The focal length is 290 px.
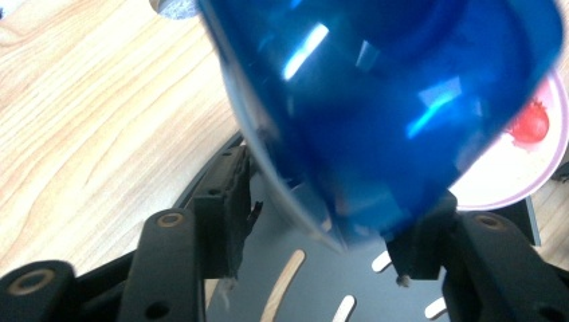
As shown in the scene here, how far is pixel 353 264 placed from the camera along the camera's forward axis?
0.594 ft

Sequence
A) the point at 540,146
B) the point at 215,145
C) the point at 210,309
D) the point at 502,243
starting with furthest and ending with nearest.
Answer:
the point at 215,145 → the point at 210,309 → the point at 540,146 → the point at 502,243

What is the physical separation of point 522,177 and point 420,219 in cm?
8.0

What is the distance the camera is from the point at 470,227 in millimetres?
68

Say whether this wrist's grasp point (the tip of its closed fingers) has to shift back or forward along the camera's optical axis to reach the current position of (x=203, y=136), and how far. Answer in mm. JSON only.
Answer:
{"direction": "forward", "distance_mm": 88}

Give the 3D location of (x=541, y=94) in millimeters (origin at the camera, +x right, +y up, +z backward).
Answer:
(109, 28, -123)

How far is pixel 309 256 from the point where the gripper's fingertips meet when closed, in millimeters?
91

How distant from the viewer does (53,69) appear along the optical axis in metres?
0.211

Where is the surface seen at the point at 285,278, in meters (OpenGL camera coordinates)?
(0.000, -0.072, -0.179)

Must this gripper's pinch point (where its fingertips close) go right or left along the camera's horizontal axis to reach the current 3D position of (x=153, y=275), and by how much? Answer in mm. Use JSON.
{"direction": "left", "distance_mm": 35}

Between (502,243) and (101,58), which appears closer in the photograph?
(502,243)

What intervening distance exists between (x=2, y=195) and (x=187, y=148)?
0.125m

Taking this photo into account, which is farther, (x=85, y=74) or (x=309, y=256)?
(x=85, y=74)

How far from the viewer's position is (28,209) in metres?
0.189

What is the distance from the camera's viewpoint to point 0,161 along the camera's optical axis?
19.6cm

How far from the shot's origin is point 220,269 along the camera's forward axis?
78mm

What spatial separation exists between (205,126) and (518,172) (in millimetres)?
175

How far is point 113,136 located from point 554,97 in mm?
249

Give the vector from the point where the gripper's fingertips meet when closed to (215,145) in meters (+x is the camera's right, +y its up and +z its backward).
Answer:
(-0.057, 0.013, -0.087)

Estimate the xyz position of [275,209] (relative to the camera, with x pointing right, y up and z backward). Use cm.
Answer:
(-0.6, -3.1, -18.8)

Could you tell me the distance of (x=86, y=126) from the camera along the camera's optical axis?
0.201m

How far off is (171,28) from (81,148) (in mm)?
107

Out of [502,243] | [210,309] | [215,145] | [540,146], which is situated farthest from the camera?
[215,145]

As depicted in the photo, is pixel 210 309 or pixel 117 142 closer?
pixel 210 309

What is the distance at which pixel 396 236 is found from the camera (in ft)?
0.280

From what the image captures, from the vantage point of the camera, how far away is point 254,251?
183 millimetres
